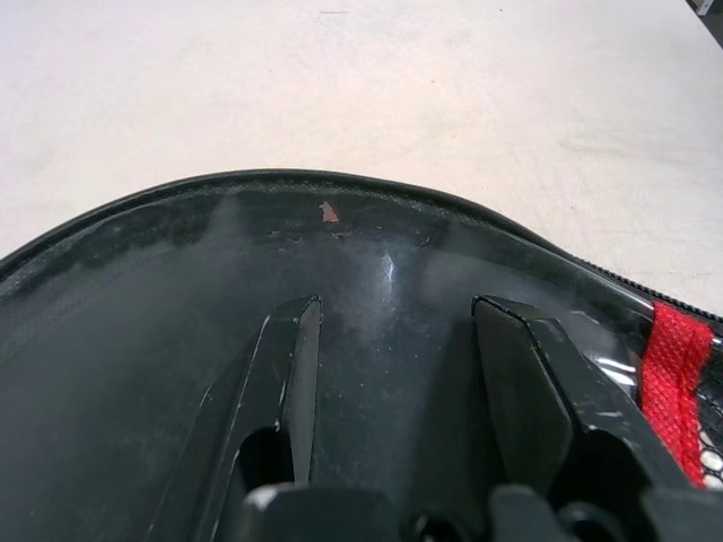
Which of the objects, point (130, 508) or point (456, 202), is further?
point (456, 202)

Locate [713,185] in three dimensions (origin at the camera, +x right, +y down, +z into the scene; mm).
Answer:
(126, -31, 157)

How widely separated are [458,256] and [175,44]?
207mm

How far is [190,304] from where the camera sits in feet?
0.345

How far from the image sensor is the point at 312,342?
3.51 inches

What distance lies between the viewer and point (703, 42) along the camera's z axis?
0.232 metres

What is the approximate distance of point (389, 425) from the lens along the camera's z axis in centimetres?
8.9

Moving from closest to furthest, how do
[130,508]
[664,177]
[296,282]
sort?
[130,508], [296,282], [664,177]

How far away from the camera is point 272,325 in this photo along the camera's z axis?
7.7cm

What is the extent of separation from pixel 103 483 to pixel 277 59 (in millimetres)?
201

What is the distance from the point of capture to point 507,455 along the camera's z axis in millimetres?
77

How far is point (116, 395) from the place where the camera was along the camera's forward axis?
9.2 centimetres

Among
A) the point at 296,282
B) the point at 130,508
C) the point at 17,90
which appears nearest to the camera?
the point at 130,508

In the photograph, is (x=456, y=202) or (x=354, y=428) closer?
(x=354, y=428)

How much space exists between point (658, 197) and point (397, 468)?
0.134m

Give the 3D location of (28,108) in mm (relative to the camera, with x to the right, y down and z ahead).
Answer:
(-144, -71, 190)

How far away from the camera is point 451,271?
110 millimetres

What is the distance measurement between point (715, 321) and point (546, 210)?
0.188 feet

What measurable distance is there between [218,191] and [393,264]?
52 mm

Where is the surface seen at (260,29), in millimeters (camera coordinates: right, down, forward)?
(-56, -135, 243)

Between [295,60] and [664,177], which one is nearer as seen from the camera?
[664,177]

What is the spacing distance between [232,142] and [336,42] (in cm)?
10.0

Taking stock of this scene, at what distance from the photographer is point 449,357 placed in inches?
3.85
